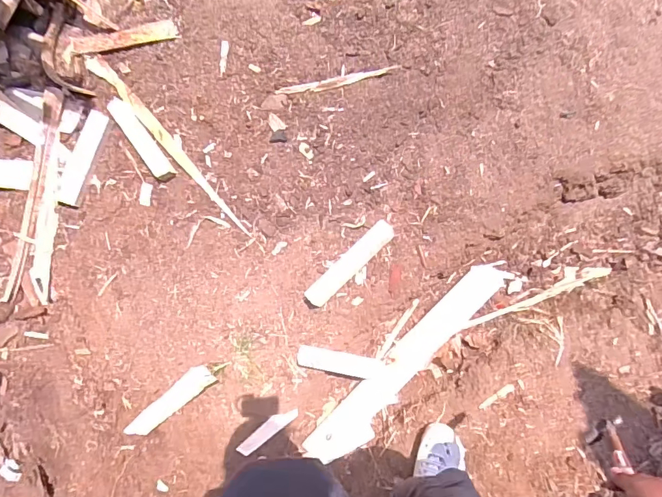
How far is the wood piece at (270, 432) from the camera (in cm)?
122.8
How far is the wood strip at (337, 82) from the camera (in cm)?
123.7
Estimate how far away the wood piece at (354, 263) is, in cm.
116.4
